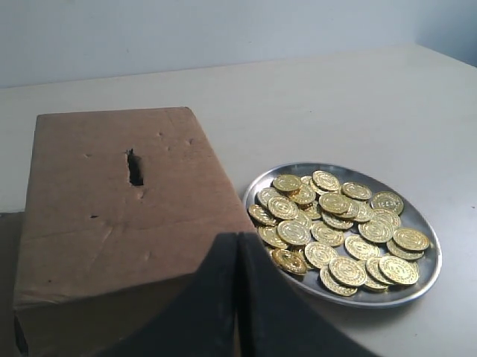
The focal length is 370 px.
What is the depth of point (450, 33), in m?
1.07
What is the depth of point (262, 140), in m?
0.53
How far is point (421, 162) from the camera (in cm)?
52.7
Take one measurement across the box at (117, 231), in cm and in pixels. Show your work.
Real span ≈ 13.3 cm
Endpoints: (21, 236), (251, 225)
Apparent span = √((251 − 21)² + (236 − 225)²) = 230 px
